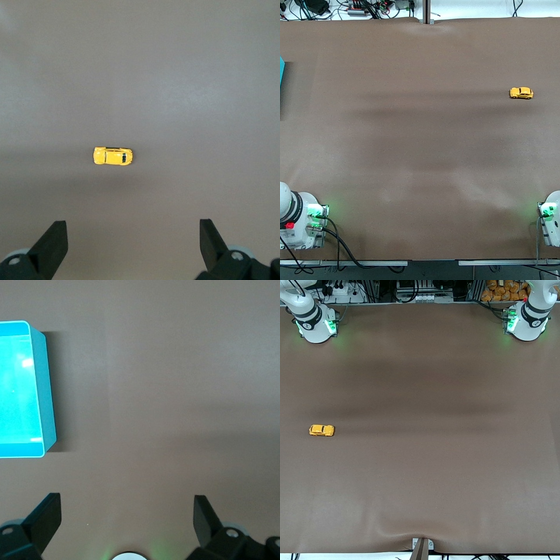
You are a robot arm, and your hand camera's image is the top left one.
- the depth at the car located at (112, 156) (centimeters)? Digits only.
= 59.7
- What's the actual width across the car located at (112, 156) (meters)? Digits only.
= 0.045
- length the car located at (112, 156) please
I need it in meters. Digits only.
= 0.105
